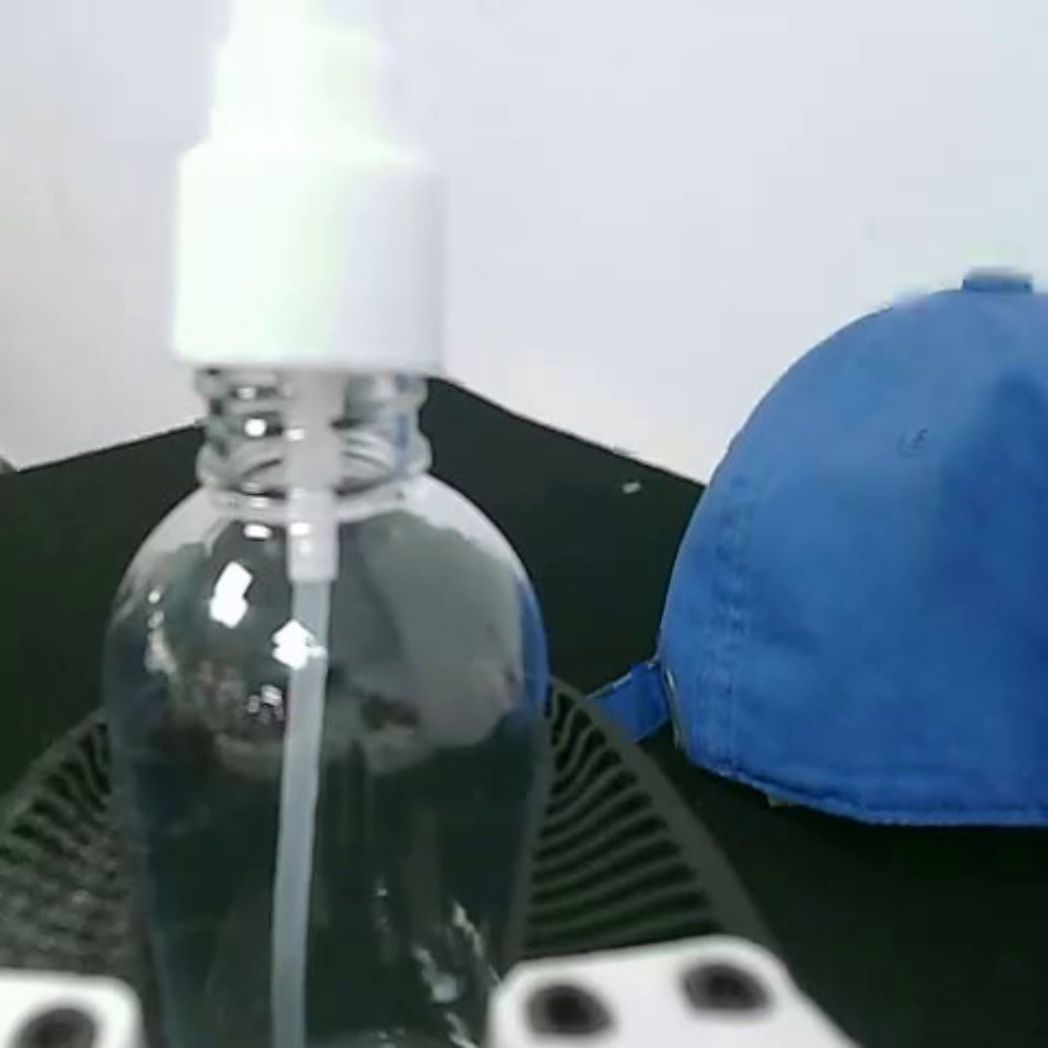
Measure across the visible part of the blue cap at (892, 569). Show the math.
Actual size ≈ 12.3 cm
Endpoints: (843, 816), (949, 291)
Size in pixels = √((949 - 843)² + (816 - 291)²) = 536 px
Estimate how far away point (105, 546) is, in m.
0.337
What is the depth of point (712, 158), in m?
0.420
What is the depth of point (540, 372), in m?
0.513
